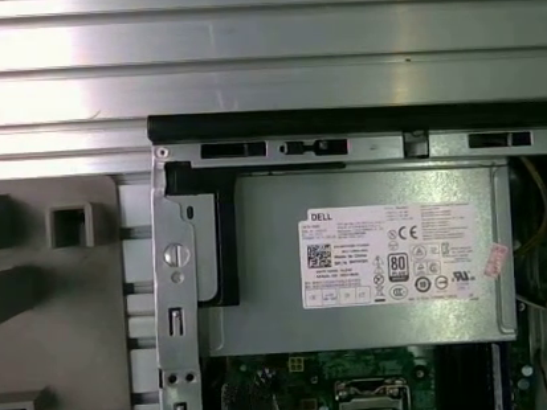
Q: What's the depth of the surface at (329, 242) in this frame? I need it in cm. Just the number.
A: 22.8
Q: Tell me which of the surface at (17, 44) and the surface at (317, 331) is more distant from the lens.
A: surface at (17, 44)
Q: I want to know how far the surface at (130, 259) is from the camera. I need it in cm. Just the number.
A: 37.0
